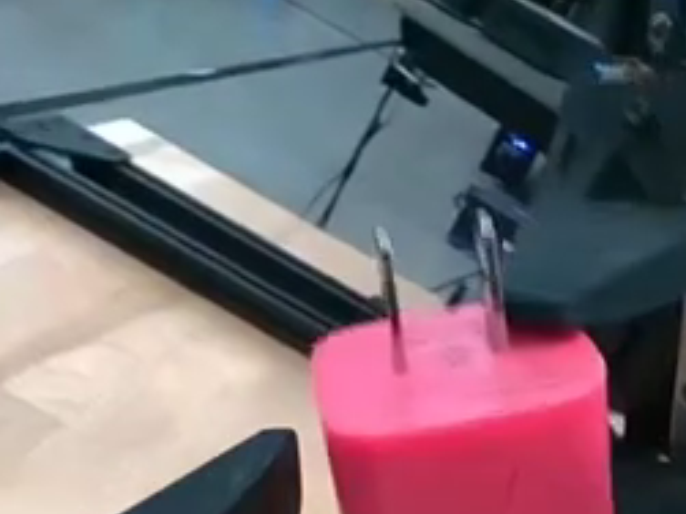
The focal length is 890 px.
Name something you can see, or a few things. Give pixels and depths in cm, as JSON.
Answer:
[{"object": "red plug block", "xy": [465, 496], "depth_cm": 9.7}]

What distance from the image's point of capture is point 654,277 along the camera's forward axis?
0.394ft

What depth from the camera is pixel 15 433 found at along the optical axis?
378 millimetres

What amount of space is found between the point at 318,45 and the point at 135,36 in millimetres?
1183

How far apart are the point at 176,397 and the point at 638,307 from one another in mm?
350

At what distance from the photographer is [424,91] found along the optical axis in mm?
1033

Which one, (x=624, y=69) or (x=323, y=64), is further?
(x=323, y=64)

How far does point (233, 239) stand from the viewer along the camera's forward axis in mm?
574

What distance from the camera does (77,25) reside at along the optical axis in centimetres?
355.9

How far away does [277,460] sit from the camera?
97mm

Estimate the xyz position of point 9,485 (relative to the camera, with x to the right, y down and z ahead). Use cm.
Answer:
(-12.5, 8.7, 35.2)

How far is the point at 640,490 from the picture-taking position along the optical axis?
0.510 feet

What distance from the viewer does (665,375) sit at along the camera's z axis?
0.18 m

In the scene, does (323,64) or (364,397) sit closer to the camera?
(364,397)

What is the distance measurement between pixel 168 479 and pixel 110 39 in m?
3.39

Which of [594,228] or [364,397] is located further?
[594,228]

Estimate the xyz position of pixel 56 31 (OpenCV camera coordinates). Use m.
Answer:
(-1.014, -0.806, 3.395)

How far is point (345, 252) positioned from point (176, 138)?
2.36 m
